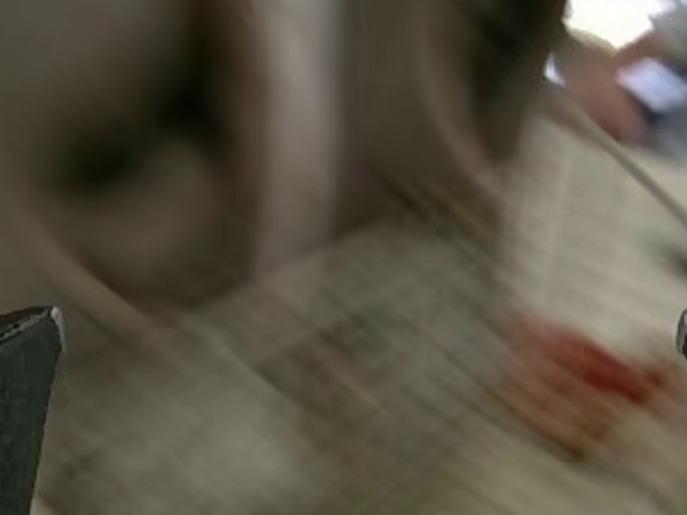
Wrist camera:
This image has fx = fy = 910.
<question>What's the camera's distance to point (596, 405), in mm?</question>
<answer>424 millimeters</answer>
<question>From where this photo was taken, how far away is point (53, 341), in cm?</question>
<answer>9.8 centimeters</answer>
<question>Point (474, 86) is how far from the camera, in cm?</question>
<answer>26.6 centimeters</answer>
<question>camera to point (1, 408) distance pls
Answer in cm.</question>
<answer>8.1 centimeters</answer>
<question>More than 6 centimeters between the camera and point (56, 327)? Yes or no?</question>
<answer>yes</answer>
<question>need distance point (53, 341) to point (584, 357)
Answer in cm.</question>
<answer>37.5 centimeters</answer>
